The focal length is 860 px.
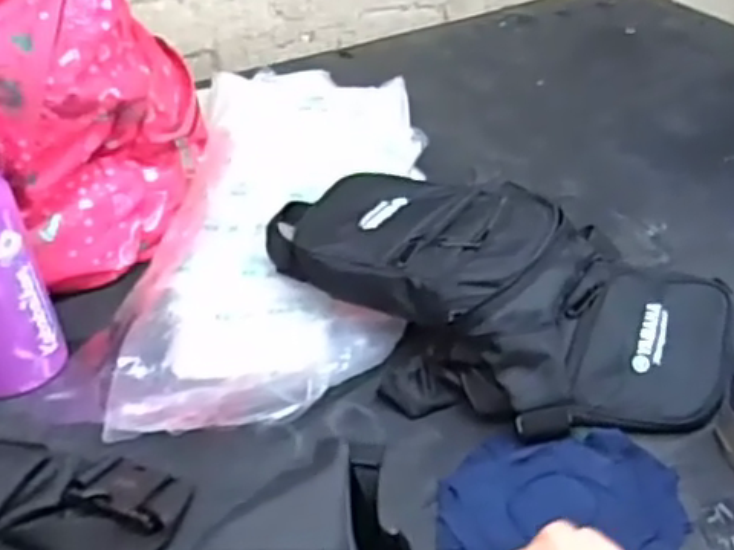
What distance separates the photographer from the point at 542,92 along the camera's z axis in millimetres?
1178

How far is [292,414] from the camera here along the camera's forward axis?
0.711m

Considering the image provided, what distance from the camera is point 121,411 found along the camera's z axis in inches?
29.60

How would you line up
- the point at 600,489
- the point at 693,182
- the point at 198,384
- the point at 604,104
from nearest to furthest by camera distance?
the point at 600,489, the point at 198,384, the point at 693,182, the point at 604,104

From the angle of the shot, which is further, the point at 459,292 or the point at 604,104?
the point at 604,104

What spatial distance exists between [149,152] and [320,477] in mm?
580

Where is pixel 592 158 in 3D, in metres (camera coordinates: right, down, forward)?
(0.276, -0.144, 1.026)

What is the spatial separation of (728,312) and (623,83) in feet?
1.886

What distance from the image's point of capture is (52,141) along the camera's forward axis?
765mm

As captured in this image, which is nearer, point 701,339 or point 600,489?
point 600,489

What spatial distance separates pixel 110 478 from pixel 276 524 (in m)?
0.359

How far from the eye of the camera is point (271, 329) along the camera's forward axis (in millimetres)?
792

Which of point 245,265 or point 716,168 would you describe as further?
point 716,168

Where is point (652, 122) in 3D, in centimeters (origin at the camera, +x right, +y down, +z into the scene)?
(37.7, -20.3, 109.0)

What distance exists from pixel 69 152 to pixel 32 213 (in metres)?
0.064

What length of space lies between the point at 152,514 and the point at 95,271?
289 mm

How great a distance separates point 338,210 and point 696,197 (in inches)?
16.59

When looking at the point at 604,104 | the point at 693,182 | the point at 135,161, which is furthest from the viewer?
the point at 604,104

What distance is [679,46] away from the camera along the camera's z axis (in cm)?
127.0

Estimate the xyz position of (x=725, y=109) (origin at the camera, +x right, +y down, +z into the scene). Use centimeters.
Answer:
(49.2, -23.1, 110.8)

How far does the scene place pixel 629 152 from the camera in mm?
1035

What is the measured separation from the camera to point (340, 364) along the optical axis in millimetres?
733

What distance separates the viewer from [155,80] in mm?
858
